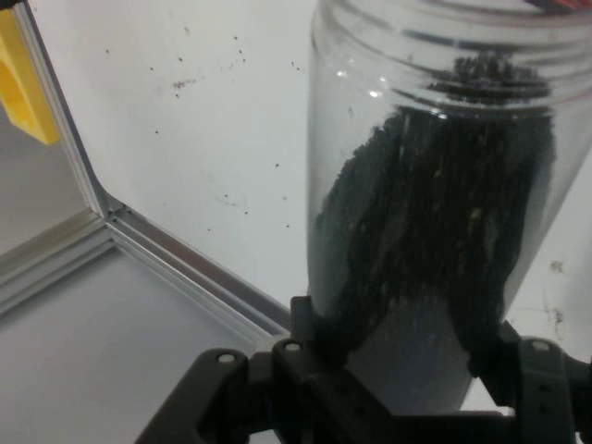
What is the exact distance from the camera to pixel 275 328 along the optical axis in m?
0.727

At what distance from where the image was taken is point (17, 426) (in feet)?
2.352

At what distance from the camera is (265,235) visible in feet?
1.706

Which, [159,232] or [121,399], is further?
[159,232]

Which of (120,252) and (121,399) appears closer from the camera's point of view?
(121,399)

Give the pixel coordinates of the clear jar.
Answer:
(444, 184)

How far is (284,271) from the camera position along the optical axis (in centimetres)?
52.7

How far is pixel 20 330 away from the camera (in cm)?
85.6

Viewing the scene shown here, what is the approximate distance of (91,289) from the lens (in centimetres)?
92.0

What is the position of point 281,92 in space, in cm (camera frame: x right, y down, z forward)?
(-1.0, -9.2, 39.4)

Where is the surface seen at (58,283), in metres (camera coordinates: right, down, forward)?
(-0.396, 0.103, 0.942)

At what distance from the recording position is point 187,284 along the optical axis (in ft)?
2.740

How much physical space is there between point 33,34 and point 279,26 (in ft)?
1.923

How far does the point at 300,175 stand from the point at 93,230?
0.649 meters

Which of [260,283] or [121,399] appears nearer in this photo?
[260,283]

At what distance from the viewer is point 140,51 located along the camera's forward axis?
0.511 meters

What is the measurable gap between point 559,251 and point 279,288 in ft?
0.988

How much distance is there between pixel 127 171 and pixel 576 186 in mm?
537
